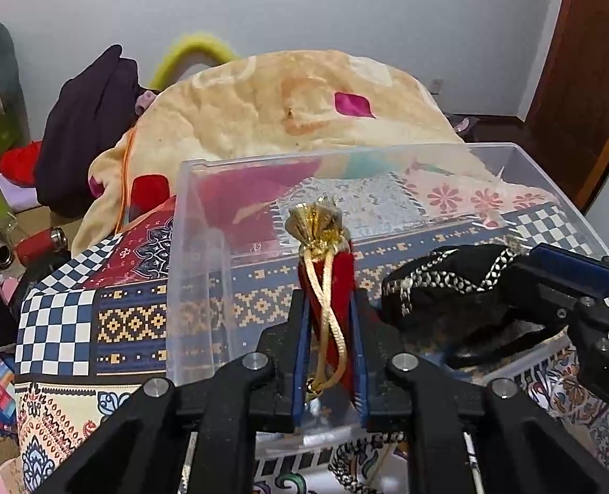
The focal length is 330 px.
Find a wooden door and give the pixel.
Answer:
[601,35]

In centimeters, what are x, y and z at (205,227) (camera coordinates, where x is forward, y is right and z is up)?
(20.3, -6.4, 1.2)

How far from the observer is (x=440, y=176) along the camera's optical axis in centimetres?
22.8

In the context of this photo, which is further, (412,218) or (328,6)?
(328,6)

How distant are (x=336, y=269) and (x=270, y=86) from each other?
2.059ft

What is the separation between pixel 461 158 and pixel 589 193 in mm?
1327

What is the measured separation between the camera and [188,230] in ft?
0.522

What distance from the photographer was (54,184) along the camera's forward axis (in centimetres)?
54.3

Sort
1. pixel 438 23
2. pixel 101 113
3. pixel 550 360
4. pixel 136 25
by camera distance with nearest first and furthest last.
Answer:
pixel 550 360 < pixel 101 113 < pixel 136 25 < pixel 438 23

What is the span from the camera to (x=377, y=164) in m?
0.210

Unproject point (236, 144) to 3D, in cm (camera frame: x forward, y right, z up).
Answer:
(58.0, -13.1, 19.1)

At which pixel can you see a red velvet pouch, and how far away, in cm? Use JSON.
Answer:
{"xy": [337, 284], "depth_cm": 10.8}

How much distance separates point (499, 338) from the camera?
150 millimetres

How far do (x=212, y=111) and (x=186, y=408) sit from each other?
642 mm

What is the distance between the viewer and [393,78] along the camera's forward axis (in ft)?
2.339

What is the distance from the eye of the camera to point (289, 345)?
8.7 centimetres

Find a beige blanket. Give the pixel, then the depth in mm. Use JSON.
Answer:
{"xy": [305, 103], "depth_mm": 618}

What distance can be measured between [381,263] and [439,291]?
0.080m

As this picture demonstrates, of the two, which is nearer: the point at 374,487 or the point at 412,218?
the point at 374,487

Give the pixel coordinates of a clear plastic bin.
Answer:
(205, 193)

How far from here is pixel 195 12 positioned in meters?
1.038
